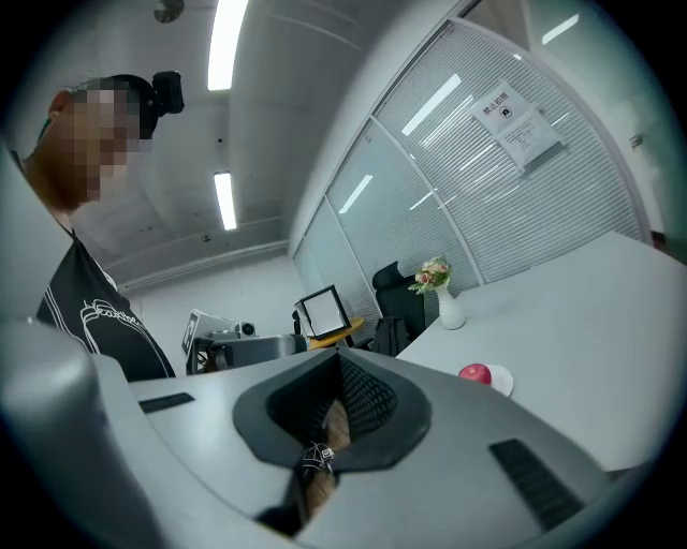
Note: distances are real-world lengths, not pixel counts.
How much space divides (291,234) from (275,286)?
1.284m

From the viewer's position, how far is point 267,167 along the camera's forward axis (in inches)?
97.84

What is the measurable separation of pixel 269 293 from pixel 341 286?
2.094 meters

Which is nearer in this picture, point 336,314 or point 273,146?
point 336,314

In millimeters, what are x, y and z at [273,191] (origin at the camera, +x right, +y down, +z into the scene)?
(-1471, -1693, 3066)

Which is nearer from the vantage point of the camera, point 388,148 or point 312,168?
point 388,148

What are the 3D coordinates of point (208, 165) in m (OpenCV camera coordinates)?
(-2.216, -1.753, 1.932)

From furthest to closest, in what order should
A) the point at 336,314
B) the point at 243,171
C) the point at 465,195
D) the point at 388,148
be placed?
the point at 243,171 → the point at 336,314 → the point at 388,148 → the point at 465,195

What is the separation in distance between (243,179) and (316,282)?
2381 millimetres

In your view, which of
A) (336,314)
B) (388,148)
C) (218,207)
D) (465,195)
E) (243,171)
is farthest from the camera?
(218,207)

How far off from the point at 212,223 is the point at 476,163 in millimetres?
4554

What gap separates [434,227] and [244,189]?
10.752 feet

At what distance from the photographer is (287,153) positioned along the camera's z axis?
7.864ft

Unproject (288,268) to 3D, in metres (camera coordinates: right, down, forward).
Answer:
(-1.353, -0.075, 3.887)

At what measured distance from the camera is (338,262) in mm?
2242

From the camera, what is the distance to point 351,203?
172.0 centimetres

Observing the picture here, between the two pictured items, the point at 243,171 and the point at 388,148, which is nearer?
the point at 388,148

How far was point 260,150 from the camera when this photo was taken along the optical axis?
210.8cm

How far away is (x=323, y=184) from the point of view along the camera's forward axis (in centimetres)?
200.4

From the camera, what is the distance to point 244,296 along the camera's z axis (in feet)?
11.052

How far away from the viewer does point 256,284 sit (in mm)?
3535

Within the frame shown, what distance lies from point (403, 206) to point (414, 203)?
4.47 inches

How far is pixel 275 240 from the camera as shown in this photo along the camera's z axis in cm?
421.1
